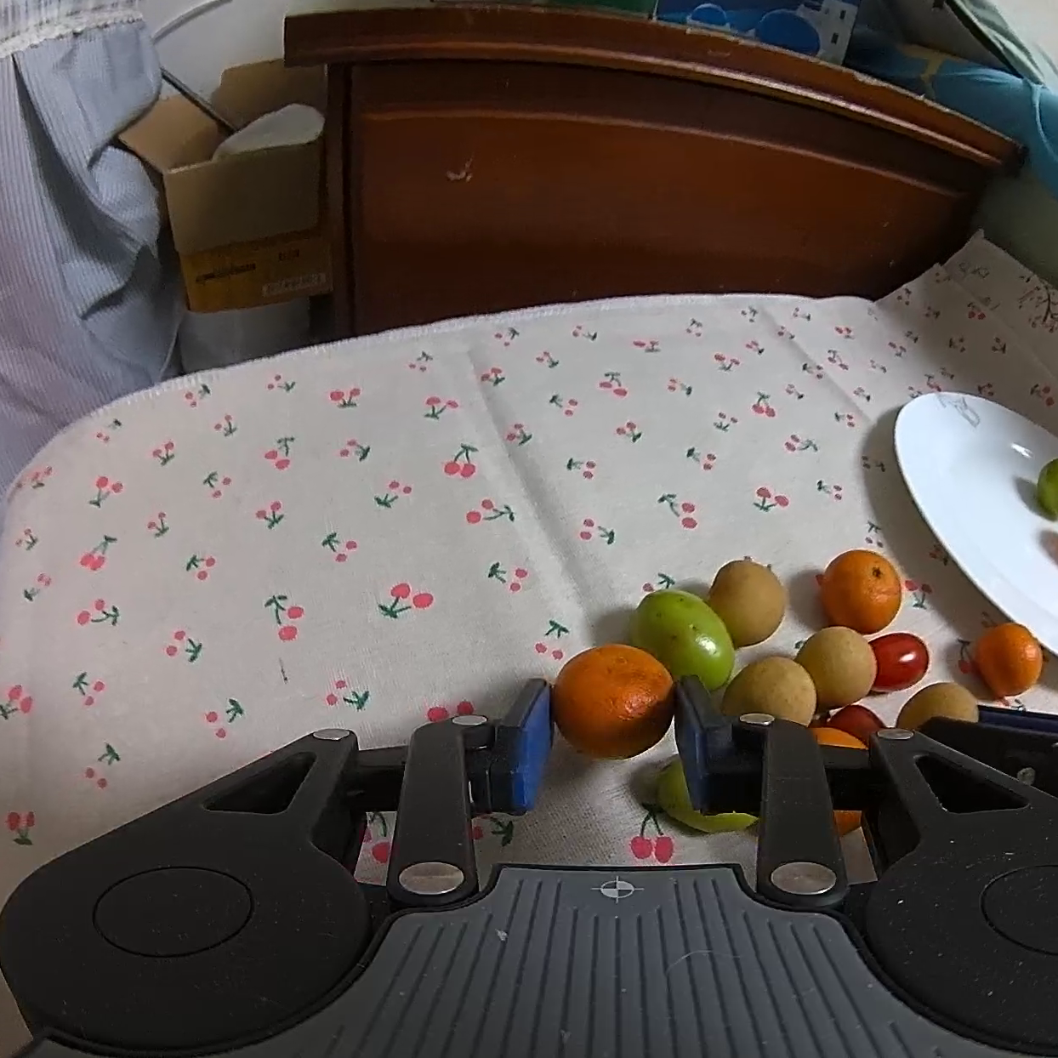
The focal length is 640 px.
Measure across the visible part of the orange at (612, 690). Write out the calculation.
True size ≈ 2.7 cm
Endpoints: (612, 645), (612, 758)
Apparent size = 758 - 645 = 113 px
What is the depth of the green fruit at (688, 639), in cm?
19.6
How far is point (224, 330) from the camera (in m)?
0.428
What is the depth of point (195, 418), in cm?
23.2
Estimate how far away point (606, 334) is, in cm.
32.2
